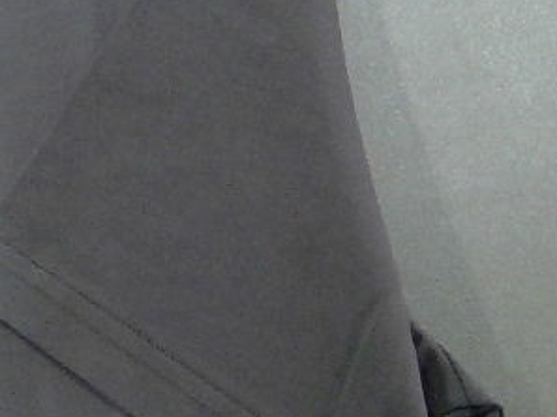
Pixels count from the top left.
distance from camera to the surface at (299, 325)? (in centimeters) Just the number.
25.8

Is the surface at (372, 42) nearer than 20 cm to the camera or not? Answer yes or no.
no

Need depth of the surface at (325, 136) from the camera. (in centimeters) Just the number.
27.5

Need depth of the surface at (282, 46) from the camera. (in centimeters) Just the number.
28.6

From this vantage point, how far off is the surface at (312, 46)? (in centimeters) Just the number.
28.4

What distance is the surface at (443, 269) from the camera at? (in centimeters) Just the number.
25.9

